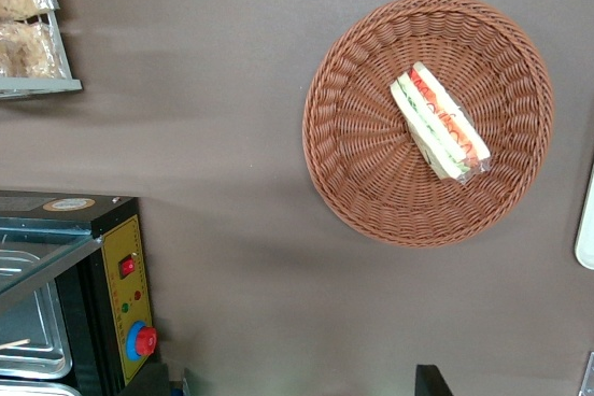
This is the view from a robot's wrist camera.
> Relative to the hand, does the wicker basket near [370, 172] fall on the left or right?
Hmm, right.
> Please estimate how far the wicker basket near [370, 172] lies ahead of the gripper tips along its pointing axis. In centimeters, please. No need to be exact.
Roughly 42cm ahead of the tips.
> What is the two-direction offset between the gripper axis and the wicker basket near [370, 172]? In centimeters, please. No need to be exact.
Shift 7cm to the right and 7cm up.
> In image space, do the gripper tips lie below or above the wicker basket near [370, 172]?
The gripper tips appear below the wicker basket near [370, 172] in the photo.
